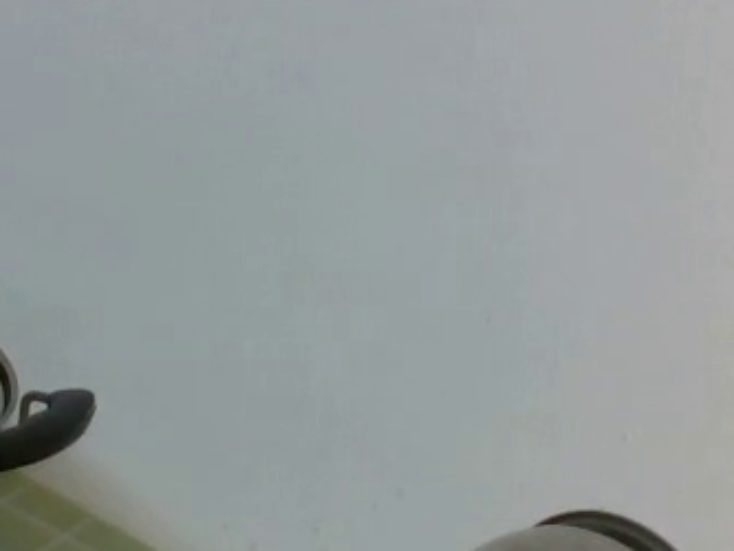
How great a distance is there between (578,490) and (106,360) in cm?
28.0

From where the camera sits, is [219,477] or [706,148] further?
[219,477]

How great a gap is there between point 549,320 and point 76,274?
0.283 m

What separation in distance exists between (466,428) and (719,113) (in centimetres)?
17.8

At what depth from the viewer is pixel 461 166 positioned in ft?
2.013

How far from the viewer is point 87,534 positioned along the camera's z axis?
2.483 feet

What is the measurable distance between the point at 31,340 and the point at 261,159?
0.201 metres

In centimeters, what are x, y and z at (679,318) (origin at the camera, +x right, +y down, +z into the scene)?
(13.0, 1.9, 57.6)

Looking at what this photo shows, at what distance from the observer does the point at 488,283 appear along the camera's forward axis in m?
0.614

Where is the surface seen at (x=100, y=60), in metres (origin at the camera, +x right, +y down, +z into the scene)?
(-0.141, -0.113, 0.712)

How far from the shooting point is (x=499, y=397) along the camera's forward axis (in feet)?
2.030

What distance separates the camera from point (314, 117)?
64.9 centimetres

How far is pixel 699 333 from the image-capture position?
0.573 m

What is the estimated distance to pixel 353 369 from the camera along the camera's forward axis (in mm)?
656

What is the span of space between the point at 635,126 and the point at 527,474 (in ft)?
0.534

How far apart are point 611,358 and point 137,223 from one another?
0.267 metres

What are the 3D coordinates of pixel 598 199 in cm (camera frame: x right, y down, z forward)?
(9.7, -3.1, 58.5)

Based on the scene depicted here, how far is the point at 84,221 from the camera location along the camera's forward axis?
2.413ft

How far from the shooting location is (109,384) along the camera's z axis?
0.745 m
